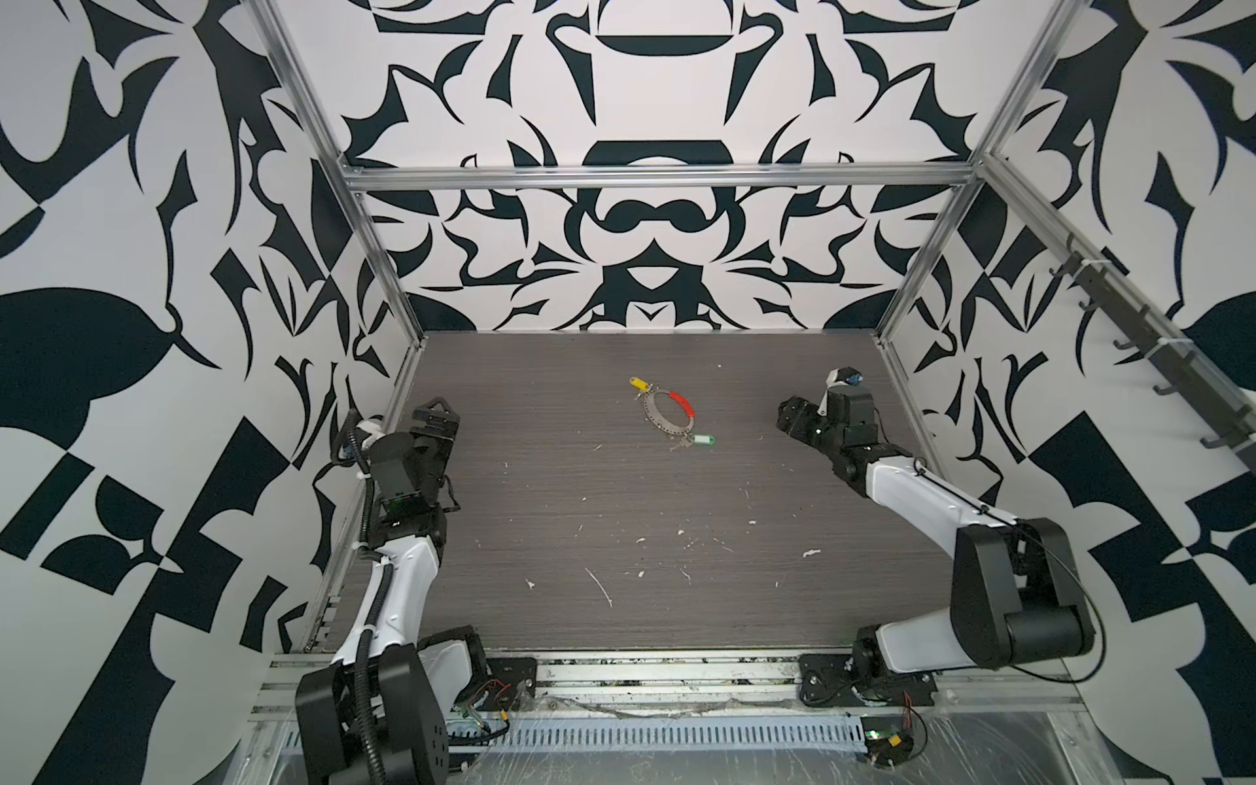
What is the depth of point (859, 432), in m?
0.71
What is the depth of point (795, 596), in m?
0.84
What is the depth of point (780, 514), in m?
0.94
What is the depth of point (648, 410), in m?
1.08
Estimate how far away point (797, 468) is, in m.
0.99
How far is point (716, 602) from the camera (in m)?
0.83
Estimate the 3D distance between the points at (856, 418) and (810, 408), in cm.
12.6
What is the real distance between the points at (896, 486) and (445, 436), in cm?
62.1
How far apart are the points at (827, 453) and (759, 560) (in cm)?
24.5
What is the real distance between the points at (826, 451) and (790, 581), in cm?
25.3
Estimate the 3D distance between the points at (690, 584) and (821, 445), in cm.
32.4
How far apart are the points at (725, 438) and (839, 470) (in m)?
0.36
